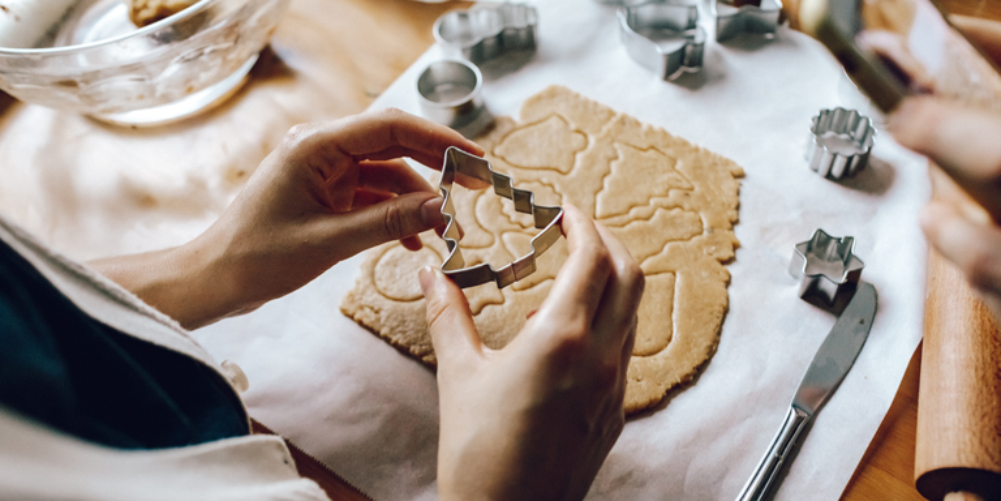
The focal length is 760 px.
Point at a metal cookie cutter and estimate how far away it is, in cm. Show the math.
Position in the image: (520, 205)
Edge pixels: (454, 146), (519, 279)
Size in the image = √((519 - 454)² + (279 - 146)²) = 148 px
Physical size ≈ 6.8 cm
Distance from the camera = focal length × physical size / size in the image = 760 × 6.8 / 148 = 34.9 cm
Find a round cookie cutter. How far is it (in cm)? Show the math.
Position in the image: (454, 95)
Edge pixels: (429, 64), (481, 131)
Size in the image = √((481 - 429)² + (131 - 64)²) = 85 px
Physical size ≈ 5.5 cm
Distance from the camera = focal length × physical size / size in the image = 760 × 5.5 / 85 = 49.2 cm
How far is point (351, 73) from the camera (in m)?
0.520
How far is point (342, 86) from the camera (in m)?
0.512
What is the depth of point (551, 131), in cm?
47.9
